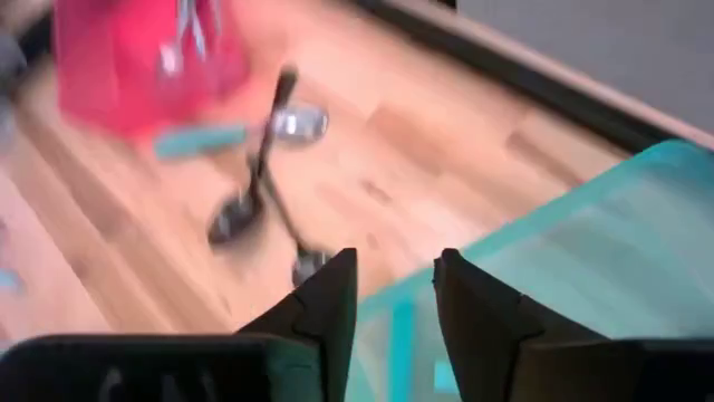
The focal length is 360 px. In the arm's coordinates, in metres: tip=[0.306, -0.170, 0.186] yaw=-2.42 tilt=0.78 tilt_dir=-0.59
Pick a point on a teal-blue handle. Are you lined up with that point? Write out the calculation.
Teal-blue handle: at (186, 141)
Spot straight below the gripper: (434, 316)
Offset right in the image ≈ -0.246 m
Offset up in the image ≈ 0.181 m
Image right, in the arm's axes = (cos(yaw), sin(yaw)) = (cos(-2.42), sin(-2.42)) = (-0.751, -0.661)
Image up, in the arm's axes = (-sin(yaw), cos(yaw)) = (0.661, -0.751)
Move = offset right · image right + offset up · image up = -0.246 · (-0.751, -0.661) + 0.181 · (0.661, -0.751) = (0.304, 0.027) m
New position = tip + move = (0.306, -0.170) + (0.304, 0.027) = (0.610, -0.143) m
Length of the move = √(0.304² + 0.027²) = 0.305 m
Lined up (within 0.02 m)? 0.305 ≥ 0.02, so no
